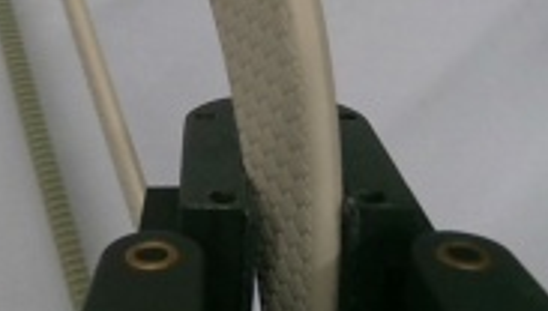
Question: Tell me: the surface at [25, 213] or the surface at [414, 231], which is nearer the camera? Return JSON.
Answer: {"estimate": "surface at [414, 231]"}

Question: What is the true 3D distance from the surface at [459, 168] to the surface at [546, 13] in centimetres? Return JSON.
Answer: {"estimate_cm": 6.9}

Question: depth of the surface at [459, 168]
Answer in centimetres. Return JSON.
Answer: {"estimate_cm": 19.6}

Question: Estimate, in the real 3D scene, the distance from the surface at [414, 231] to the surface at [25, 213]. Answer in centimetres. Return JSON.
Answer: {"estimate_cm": 12.6}

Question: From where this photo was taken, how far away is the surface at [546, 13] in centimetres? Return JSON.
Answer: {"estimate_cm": 22.4}

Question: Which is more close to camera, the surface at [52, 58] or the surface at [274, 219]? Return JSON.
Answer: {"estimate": "surface at [274, 219]"}

